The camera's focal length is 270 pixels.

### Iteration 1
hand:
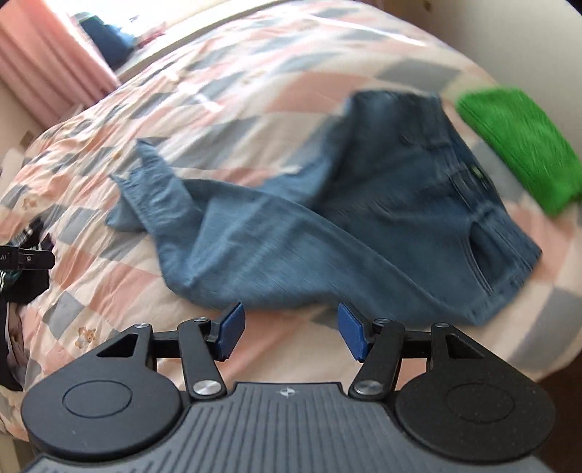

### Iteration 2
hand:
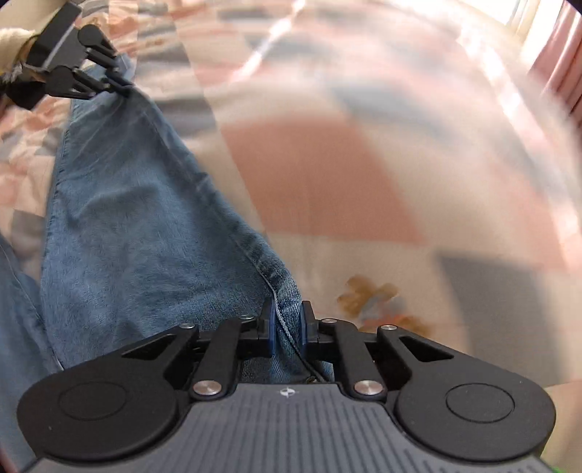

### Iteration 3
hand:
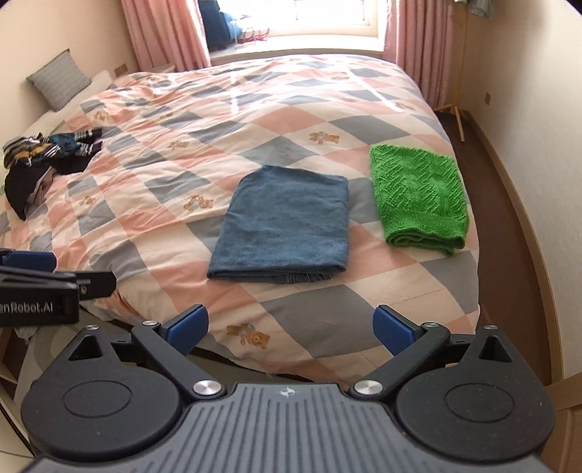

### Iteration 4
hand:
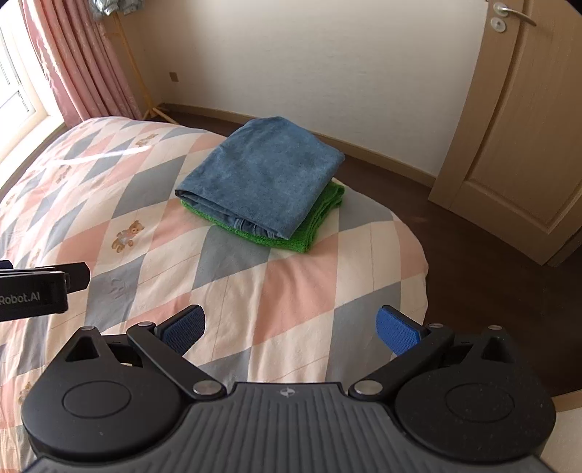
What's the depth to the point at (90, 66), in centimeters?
109.7 cm or so.
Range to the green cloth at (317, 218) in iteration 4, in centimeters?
The green cloth at (317, 218) in iteration 4 sits about 46.4 cm away.
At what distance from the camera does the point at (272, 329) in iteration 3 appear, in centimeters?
41.7 cm.
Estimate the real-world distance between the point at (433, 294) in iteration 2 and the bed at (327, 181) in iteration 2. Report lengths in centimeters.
Around 12.3 cm.
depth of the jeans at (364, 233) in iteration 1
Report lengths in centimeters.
About 32.4 cm.
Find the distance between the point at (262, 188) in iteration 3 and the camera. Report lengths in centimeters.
55.9 cm from the camera.
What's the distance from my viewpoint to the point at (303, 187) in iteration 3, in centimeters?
The camera is 53.5 cm from the point at (303, 187) in iteration 3.
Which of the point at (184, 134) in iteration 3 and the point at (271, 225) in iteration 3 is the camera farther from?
The point at (184, 134) in iteration 3 sits farther back.
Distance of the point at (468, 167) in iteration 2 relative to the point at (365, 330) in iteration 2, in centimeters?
I'd say 18.8 cm.
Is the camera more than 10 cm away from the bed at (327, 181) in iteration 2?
Yes.
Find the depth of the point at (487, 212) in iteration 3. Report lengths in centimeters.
The camera is 122.8 cm from the point at (487, 212) in iteration 3.
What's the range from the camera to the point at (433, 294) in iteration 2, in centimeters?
Its depth is about 18.3 cm.
